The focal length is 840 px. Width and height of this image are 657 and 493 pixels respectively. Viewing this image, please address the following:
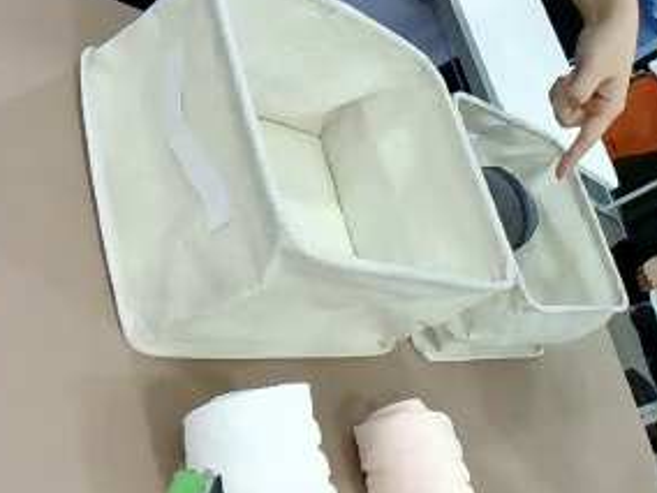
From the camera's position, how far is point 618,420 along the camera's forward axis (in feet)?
3.486

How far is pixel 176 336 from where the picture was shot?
0.487 meters

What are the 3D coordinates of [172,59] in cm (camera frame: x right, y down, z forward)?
(-9.7, -11.3, 49.9)

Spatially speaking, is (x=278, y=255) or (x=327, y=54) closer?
(x=278, y=255)

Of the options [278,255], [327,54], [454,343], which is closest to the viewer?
[278,255]

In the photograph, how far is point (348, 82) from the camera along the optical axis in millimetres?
677

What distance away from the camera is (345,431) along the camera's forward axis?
605 millimetres

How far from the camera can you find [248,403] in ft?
1.469

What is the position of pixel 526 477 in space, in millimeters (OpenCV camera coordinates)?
(191, 228, 788)

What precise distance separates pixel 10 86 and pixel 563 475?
67.1 cm

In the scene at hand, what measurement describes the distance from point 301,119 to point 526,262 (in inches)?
14.35

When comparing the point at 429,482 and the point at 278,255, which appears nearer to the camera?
the point at 278,255

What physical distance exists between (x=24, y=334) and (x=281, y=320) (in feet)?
0.523

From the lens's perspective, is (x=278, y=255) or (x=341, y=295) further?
(x=341, y=295)

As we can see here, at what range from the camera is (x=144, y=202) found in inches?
19.53

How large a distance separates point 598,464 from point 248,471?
0.649m

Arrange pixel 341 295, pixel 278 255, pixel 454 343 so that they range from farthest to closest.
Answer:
pixel 454 343, pixel 341 295, pixel 278 255

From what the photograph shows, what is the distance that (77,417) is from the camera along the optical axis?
0.433 meters

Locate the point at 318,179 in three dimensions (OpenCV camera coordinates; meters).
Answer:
(-0.010, -0.057, 0.719)

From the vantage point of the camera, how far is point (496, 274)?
0.641 metres

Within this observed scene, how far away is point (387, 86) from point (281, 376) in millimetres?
267

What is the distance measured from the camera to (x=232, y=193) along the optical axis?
1.487 feet

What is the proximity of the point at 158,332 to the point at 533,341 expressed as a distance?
0.463 meters
